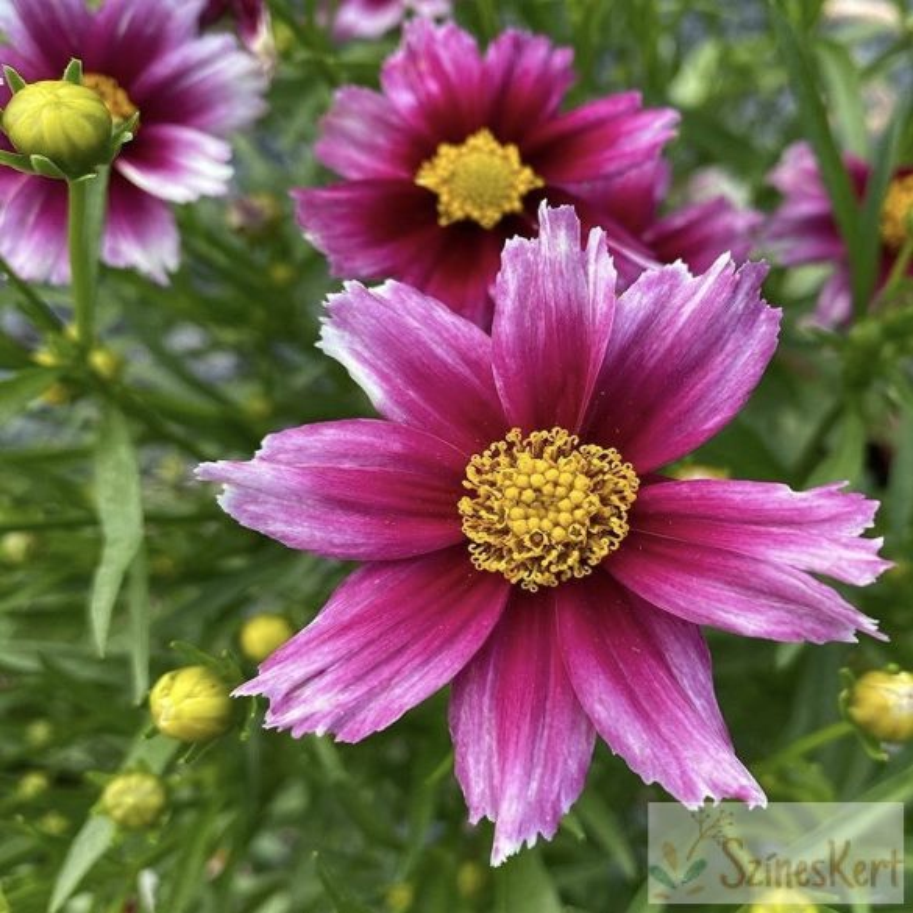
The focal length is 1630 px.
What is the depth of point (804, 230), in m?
0.173
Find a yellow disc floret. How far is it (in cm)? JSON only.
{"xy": [545, 506], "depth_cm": 11.7}
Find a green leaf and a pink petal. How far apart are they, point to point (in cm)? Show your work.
Green leaf: at (116, 520), depth ~ 13.7 cm
Pink petal: at (518, 728), depth ~ 11.3 cm
Offset across the image ~ 3.6 cm
Depth offset = 13.7 - 11.3 = 2.4 cm
Straight-line distance = sqrt(offset across the image**2 + depth offset**2) = sqrt(3.6**2 + 2.4**2) = 4.3 cm
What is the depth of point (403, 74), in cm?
14.2
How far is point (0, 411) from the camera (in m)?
0.132
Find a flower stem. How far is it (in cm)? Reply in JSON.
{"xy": [85, 248], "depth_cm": 12.9}
